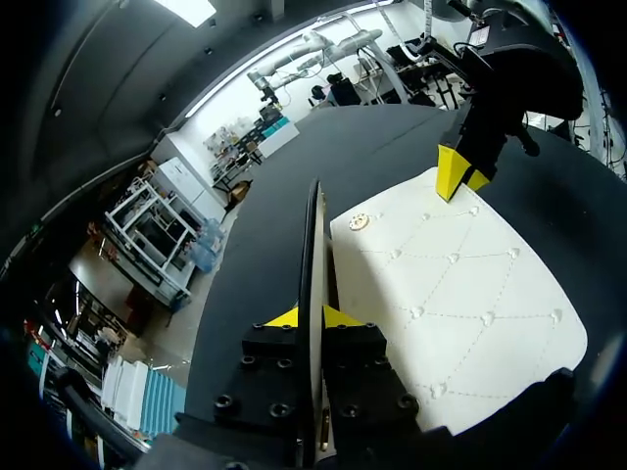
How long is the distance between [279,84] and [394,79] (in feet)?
4.14

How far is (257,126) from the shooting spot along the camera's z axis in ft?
15.16

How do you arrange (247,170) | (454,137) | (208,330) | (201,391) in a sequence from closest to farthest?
(454,137)
(201,391)
(208,330)
(247,170)

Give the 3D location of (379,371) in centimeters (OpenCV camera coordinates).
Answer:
(2.4, 5.1, 6.1)

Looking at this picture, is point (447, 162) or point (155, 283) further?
point (155, 283)

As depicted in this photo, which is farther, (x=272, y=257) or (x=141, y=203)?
(x=141, y=203)

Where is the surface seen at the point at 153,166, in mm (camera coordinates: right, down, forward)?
(-3826, -1584, 3686)

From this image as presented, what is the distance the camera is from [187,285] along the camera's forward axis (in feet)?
10.12

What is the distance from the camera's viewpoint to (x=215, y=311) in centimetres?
34.0

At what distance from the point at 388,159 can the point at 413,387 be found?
1.191 ft

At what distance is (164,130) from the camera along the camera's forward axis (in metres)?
4.12

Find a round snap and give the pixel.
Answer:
[358,223]

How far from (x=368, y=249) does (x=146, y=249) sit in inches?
140.89

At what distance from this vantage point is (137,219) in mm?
2654

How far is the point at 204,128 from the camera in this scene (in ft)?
15.47

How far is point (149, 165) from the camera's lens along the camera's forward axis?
12.056 ft

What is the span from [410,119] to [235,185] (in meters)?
5.53

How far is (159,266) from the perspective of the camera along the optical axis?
257.8 centimetres
